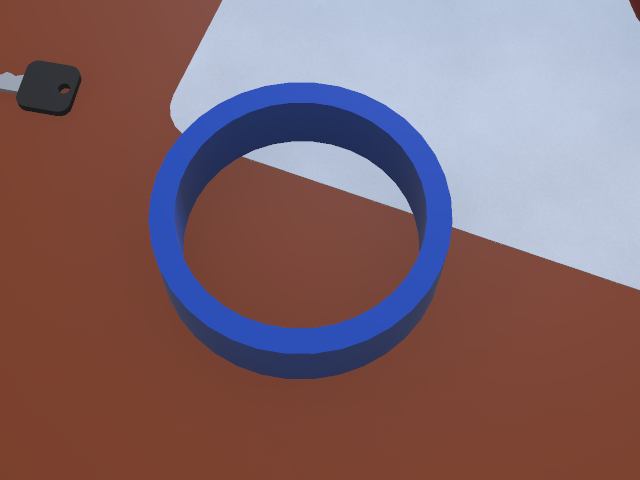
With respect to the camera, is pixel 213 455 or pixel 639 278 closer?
pixel 213 455

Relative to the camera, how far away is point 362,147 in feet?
1.106

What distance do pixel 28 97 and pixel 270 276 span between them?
106 millimetres

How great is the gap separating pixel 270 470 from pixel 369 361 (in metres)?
0.044

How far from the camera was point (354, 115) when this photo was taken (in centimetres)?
32.3

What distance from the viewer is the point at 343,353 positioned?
293 mm

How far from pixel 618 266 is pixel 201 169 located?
0.137m

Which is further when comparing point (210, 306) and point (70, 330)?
point (70, 330)

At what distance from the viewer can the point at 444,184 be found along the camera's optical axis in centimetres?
31.1

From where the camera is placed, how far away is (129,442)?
0.988 feet

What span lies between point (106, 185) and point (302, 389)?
95 mm

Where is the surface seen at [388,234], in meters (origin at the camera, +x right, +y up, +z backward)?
(0.022, 0.002, -0.331)

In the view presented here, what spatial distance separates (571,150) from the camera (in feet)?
1.129

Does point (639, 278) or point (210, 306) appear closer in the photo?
point (210, 306)

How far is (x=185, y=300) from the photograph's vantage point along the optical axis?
29.4 centimetres

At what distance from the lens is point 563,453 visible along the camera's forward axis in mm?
301

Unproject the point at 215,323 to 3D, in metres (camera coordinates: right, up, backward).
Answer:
(-0.030, -0.024, -0.291)
